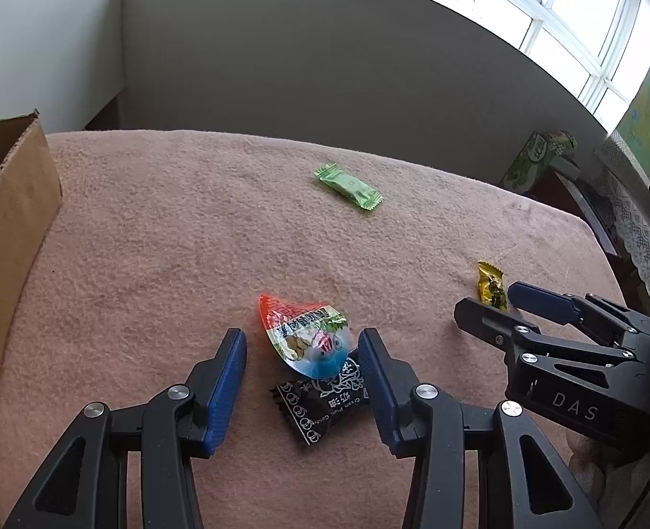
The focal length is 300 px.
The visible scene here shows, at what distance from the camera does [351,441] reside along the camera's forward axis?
11.1 cm

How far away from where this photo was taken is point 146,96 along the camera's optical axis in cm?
51.6

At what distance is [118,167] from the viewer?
163 mm

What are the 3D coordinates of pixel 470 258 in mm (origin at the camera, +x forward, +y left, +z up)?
(202, -108, 4)

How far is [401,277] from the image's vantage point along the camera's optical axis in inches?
6.77

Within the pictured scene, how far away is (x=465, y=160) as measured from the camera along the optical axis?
30.29 inches

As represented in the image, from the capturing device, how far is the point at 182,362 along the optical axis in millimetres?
111

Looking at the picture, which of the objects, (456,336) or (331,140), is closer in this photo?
(456,336)

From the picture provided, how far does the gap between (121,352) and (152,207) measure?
0.089m

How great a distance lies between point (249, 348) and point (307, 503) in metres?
0.073

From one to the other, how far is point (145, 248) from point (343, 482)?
0.487 ft

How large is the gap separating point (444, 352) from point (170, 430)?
139 mm

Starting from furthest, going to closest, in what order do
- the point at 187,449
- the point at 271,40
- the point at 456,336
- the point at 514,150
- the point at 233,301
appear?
the point at 514,150, the point at 271,40, the point at 456,336, the point at 233,301, the point at 187,449

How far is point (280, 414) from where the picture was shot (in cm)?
11.1

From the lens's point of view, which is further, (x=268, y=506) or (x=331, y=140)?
(x=331, y=140)

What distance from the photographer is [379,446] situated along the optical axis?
0.367ft

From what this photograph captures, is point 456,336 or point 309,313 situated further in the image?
point 456,336

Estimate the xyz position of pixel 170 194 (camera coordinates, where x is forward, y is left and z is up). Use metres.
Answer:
(0.162, 0.095, 0.043)

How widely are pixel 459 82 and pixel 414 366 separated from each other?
28.15 inches

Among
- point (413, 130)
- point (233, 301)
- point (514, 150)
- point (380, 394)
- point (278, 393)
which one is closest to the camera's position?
point (380, 394)

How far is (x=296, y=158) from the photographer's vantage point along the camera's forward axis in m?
0.212

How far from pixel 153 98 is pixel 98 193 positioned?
56.4 centimetres

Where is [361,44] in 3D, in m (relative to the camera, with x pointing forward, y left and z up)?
(0.498, -0.087, 0.462)
